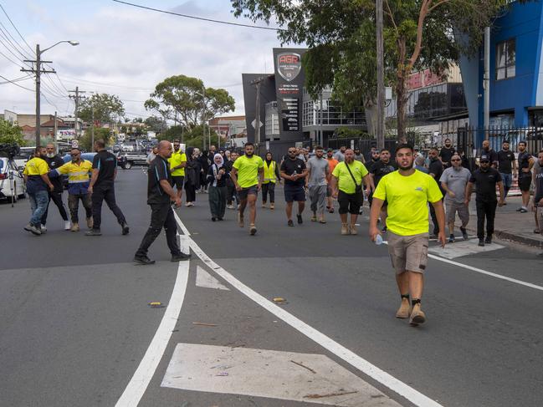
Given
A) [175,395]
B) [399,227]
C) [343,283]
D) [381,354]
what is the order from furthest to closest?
[343,283]
[399,227]
[381,354]
[175,395]

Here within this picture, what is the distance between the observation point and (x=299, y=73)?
6425 cm

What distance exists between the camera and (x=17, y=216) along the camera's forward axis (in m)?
18.1

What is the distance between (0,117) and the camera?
194ft

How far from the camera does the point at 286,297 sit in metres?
7.95

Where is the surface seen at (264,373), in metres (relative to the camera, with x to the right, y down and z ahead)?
(-0.05, 1.32, 5.21)

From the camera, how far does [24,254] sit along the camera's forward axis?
1136 centimetres

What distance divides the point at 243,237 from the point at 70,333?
7061 millimetres

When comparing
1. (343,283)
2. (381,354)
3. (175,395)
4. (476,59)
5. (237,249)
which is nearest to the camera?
(175,395)

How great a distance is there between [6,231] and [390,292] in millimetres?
9437

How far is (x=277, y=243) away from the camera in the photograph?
12.5 metres

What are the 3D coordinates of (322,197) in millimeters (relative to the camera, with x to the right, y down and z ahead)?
(1222, -140, 16156)

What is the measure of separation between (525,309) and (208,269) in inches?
172

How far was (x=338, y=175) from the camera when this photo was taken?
1425 centimetres

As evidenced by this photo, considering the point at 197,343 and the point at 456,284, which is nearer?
the point at 197,343

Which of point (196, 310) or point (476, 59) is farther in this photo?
point (476, 59)

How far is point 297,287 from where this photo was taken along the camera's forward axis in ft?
28.1

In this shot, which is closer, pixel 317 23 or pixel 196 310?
pixel 196 310

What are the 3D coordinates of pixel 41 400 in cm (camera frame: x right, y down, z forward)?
(-160, 138, 470)

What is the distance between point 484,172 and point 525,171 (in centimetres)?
542

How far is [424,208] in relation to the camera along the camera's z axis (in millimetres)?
6914

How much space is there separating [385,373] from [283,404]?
104 centimetres

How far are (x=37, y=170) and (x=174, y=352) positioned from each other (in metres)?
8.92
